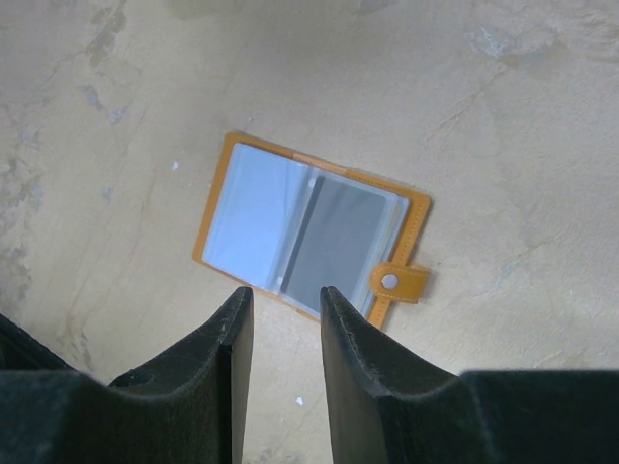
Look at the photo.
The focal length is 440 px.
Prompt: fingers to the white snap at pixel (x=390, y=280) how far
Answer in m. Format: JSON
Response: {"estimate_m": 0.117}

